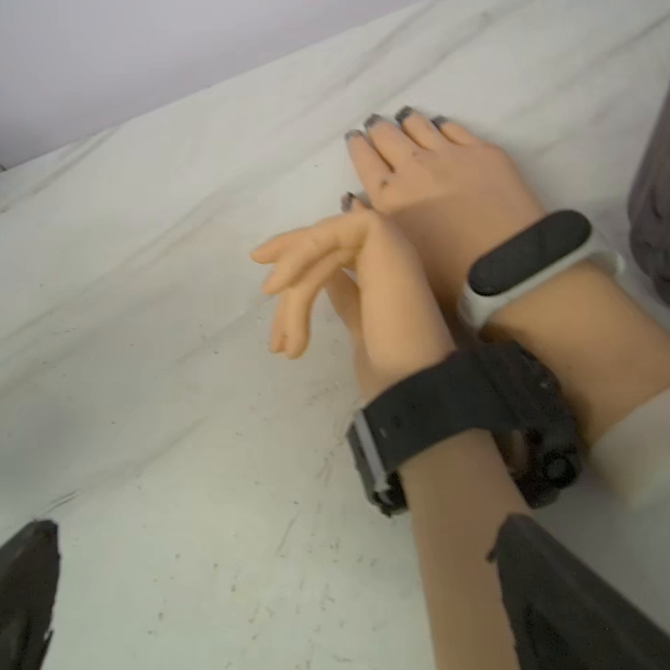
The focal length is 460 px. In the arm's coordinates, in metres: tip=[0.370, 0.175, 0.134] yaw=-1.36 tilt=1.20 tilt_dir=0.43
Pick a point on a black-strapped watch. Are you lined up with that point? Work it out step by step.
Black-strapped watch: pixel (493, 390)
Spot straight below the gripper: (429, 609)
Gap right in the image ≈ 0.047 m
Gap up in the image ≈ 0.050 m
Image right, in the arm's axes = (cos(yaw), sin(yaw)) = (cos(-1.36), sin(-1.36)) = (0.209, -0.978)
Image up, in the arm's axes = (-sin(yaw), cos(yaw)) = (0.978, 0.209)
Move = gap right * image right + gap up * image up = 0.047 * (0.209, -0.978) + 0.050 * (0.978, 0.209) = (0.059, -0.036) m
Target = tip + move = (0.370, 0.175) + (0.059, -0.036) = (0.429, 0.139) m
Distance to move = sqrt(0.059^2 + (-0.036)^2) = 0.069 m
Lined up (within 0.02 m)? 0.069 >= 0.02, so no
